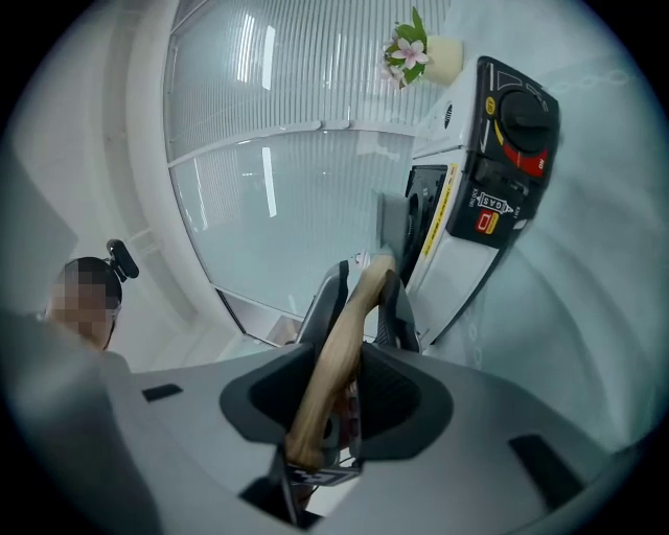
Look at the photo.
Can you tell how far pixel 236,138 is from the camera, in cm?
51.8 cm
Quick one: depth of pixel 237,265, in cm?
102.6 cm
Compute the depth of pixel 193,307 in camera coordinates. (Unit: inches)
82.5 in
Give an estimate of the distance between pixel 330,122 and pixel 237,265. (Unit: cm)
103.4 cm
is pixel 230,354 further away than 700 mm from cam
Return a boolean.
true
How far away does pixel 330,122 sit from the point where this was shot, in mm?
419 mm
